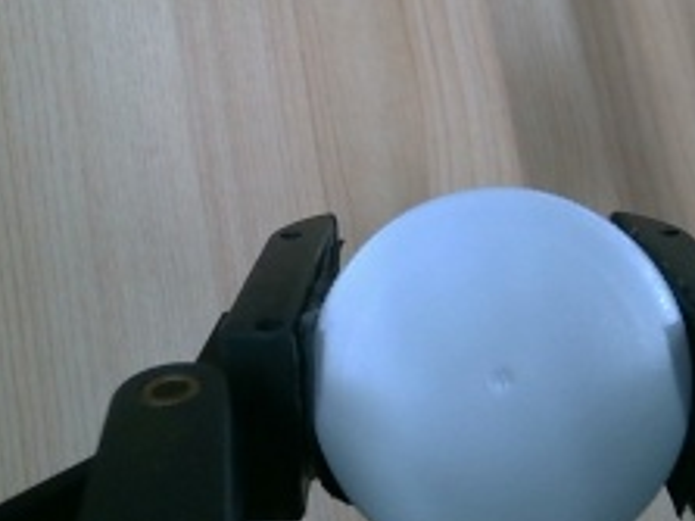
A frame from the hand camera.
What's the distance from my viewpoint to point (172, 441)? [centimetres] No need to be exact. 6 cm
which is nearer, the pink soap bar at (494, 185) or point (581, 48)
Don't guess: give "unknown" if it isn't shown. unknown
Any white ball in view? Return a boolean. True
Distance of point (531, 341) relative to point (197, 257)? [centimetres] No need to be exact. 10 cm
